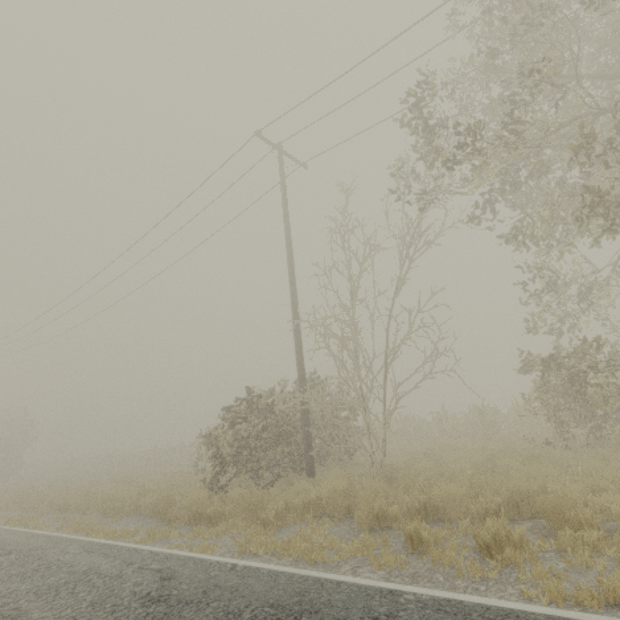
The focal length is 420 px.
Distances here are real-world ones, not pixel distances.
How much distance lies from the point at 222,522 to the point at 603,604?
6794 millimetres

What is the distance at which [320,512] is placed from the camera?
9.15 metres

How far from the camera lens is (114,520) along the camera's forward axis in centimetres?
1115

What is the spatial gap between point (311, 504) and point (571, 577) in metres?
5.42

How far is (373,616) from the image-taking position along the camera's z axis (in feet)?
11.9

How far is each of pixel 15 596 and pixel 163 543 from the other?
119 inches

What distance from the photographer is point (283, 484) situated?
11392 millimetres

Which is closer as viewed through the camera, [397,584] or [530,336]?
[397,584]

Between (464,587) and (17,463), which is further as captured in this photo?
(17,463)

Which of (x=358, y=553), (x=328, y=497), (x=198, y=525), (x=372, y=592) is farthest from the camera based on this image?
(x=328, y=497)

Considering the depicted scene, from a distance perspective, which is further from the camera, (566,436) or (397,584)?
(566,436)

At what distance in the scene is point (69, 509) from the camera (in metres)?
14.9

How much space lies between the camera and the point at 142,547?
730 centimetres

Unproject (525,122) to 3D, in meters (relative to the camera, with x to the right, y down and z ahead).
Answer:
(4.00, -3.50, 7.93)

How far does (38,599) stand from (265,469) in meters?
7.73

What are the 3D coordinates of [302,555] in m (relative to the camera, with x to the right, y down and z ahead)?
(-0.12, 3.50, 6.07)

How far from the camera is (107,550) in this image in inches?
289

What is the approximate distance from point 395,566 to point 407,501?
2.21m

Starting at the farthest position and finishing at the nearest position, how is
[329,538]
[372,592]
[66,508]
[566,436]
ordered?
[66,508] → [566,436] → [329,538] → [372,592]

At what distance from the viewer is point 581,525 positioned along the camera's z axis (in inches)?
218

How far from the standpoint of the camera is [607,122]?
399 inches

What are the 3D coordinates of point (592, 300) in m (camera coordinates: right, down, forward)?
(7.37, -0.25, 11.22)

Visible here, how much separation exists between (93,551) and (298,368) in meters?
7.50
